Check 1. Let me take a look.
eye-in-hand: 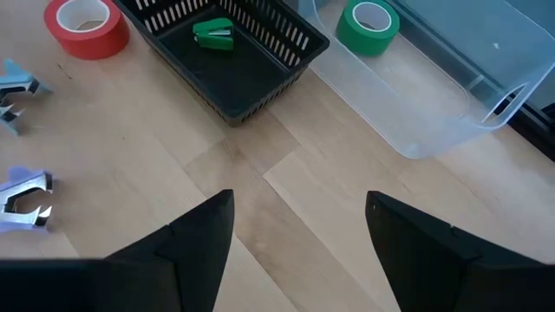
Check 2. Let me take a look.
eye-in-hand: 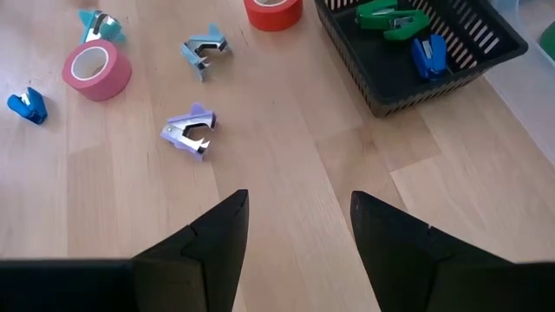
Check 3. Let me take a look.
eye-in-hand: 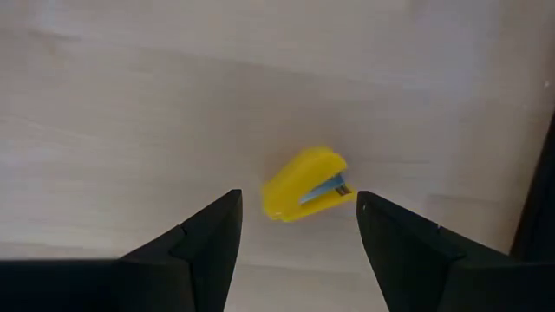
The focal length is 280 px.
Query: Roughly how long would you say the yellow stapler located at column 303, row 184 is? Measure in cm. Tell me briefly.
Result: It's about 3.8 centimetres long.
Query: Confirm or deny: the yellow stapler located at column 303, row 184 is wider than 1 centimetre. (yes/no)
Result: yes
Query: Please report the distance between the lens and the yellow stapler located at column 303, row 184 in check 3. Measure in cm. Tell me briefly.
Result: 11.8 centimetres from the camera.
